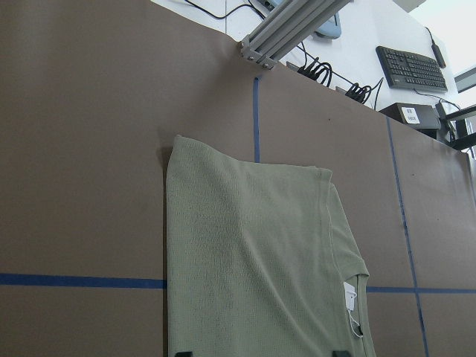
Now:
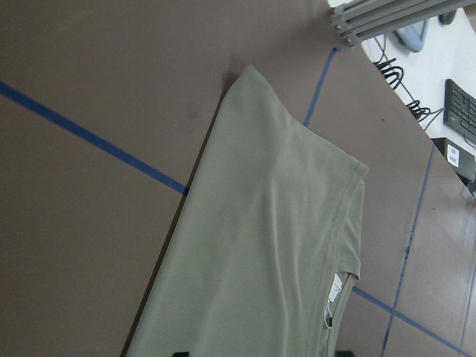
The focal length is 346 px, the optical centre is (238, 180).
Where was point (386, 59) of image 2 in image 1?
[312, 58]
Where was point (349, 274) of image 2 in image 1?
[357, 276]
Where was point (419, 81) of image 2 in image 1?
[351, 62]
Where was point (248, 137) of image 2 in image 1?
[205, 201]
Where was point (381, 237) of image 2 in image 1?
[373, 227]
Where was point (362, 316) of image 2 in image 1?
[388, 310]
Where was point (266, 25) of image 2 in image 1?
[180, 90]
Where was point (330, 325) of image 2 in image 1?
[361, 333]
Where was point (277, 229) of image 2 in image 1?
[269, 272]
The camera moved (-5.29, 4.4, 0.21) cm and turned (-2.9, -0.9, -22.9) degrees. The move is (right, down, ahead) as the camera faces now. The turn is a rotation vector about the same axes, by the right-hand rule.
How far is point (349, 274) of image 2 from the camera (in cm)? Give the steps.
Match in image 1: (357, 276)
Lens distortion: small
Without the rotation = (357, 276) rotated by (2.9, 0.9, 22.9) degrees = (318, 297)
Disparity in x = 318 - 349 = -31 px
Pixels from centre = 318 - 238 = 80 px
Depth = (focal length · move right - pixels from centre · move ahead) / disparity = (346 · (-5.29) - 80 · 0.21) / (-31) = (-1830.34 - 16.8) / (-31) = -1847.14 / (-31) = 59.6 cm
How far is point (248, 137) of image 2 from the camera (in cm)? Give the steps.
Match in image 1: (205, 201)
Lens distortion: small
Without the rotation = (205, 201) rotated by (2.9, 0.9, 22.9) degrees = (208, 171)
Disparity in x = 208 - 248 = -40 px
Pixels from centre = 208 - 238 = -30 px
Depth = (focal length · move right - pixels from centre · move ahead) / disparity = (346 · (-5.29) - (-30) · 0.21) / (-40) = (-1830.34 - (-6.3)) / (-40) = -1824.04 / (-40) = 45.6 cm
